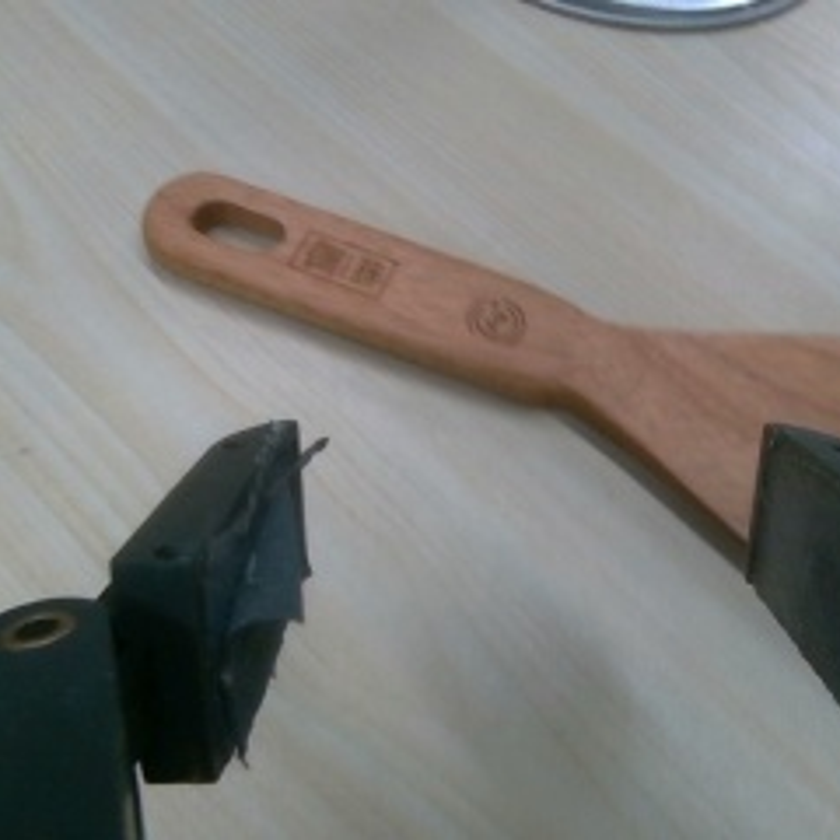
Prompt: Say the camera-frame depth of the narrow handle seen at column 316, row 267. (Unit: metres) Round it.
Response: Approximately 0.16 metres.

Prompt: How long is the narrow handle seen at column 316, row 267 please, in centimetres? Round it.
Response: 10 centimetres.

